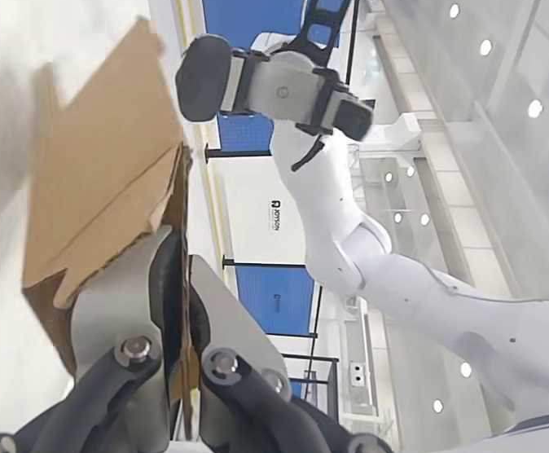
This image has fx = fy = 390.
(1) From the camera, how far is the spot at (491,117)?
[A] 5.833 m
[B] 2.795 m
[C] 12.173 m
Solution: A
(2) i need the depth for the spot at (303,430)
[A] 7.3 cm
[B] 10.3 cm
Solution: A
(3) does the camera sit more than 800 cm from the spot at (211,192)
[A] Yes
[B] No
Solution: B
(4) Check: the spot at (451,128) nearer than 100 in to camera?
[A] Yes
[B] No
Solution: B
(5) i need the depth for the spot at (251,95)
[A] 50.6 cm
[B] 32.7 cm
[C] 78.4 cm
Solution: B
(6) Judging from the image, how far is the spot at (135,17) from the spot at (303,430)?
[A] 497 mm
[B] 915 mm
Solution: A
